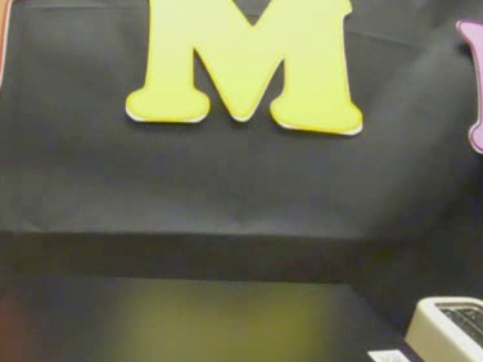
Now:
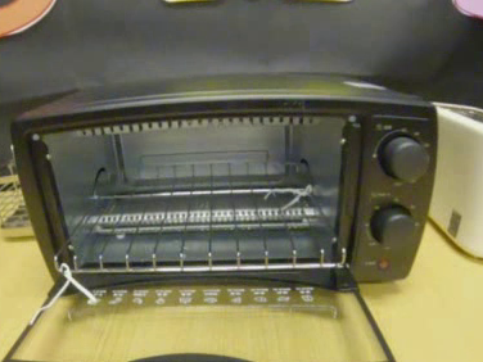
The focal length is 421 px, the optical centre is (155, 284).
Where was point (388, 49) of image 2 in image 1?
[385, 205]
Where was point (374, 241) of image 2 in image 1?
out of view
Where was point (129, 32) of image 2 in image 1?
[78, 158]
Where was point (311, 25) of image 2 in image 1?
[303, 168]
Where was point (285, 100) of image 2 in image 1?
out of view
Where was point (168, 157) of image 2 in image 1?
out of view
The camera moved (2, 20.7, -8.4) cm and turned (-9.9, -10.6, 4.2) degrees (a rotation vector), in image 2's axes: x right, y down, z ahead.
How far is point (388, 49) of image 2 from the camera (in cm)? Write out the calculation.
In image 1: (385, 205)
Lens distortion: too large to triangulate
Depth by eye ≈ 52.6 cm
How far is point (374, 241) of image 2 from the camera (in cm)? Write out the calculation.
In image 1: out of view, so can't triangulate
Depth by eye ≈ 31.1 cm
